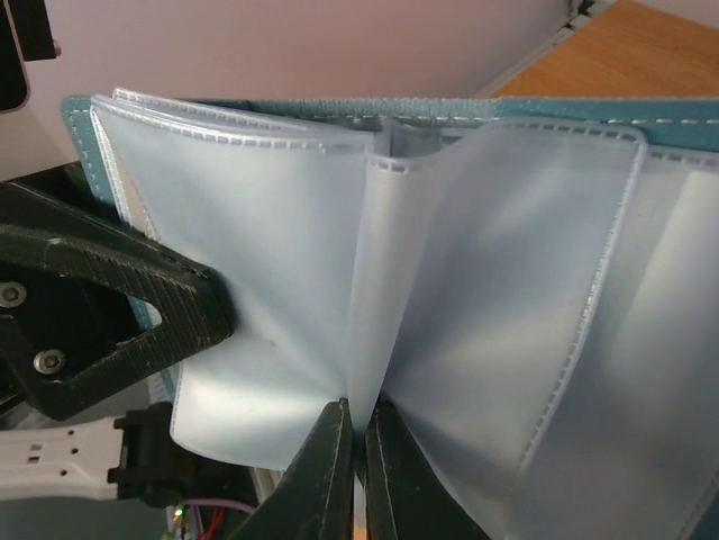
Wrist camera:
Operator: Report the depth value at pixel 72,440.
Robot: I'd estimate 391 mm.
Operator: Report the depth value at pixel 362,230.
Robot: I'd estimate 75 mm.
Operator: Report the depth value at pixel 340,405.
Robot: I'd estimate 86 mm.
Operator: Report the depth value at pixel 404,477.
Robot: I'd estimate 60 mm.
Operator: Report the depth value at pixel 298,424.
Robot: I'd estimate 104 mm.
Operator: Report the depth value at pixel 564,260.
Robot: I'd estimate 81 mm.
